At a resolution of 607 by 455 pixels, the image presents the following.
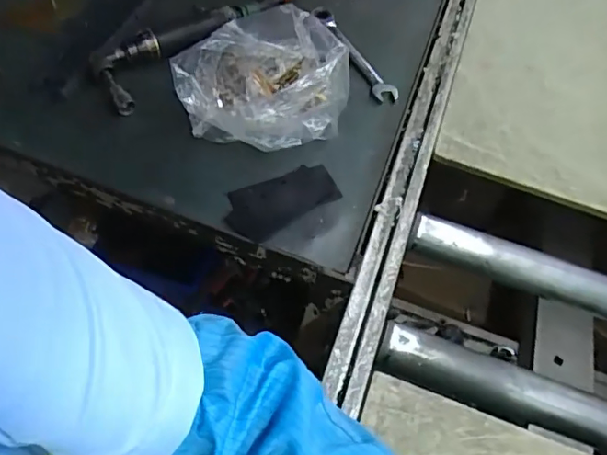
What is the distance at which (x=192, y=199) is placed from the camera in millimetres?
568

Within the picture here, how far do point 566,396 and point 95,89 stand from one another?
615 millimetres

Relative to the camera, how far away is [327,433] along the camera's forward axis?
0.292 metres

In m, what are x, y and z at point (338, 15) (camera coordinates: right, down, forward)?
(0.052, -0.327, 0.807)

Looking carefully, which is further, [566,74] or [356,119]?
[566,74]

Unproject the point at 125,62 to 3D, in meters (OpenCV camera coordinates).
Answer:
(-0.228, -0.211, 0.656)

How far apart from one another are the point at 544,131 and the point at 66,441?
2.263 ft

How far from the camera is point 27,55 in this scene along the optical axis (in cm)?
64.8

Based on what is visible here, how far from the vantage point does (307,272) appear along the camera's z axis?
1.805 ft

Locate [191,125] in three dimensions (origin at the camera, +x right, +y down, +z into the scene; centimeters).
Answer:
(-13.1, -11.9, 60.1)

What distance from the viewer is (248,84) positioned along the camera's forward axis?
62.7cm

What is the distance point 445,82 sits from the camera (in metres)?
0.751

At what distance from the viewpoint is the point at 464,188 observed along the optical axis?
1.199m

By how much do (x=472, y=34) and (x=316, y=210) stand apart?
432 millimetres

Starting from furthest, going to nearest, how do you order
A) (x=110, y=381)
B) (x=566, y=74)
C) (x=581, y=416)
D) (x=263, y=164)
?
1. (x=566, y=74)
2. (x=263, y=164)
3. (x=581, y=416)
4. (x=110, y=381)

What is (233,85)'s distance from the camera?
639 mm

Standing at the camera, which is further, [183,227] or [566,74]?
[566,74]

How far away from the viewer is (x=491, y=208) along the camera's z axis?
112.3cm

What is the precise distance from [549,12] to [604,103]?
0.188 meters

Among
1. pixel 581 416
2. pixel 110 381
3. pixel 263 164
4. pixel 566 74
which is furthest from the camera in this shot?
pixel 566 74

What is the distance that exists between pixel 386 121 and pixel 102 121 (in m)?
0.354

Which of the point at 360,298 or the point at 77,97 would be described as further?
the point at 77,97

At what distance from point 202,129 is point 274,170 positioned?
0.095m
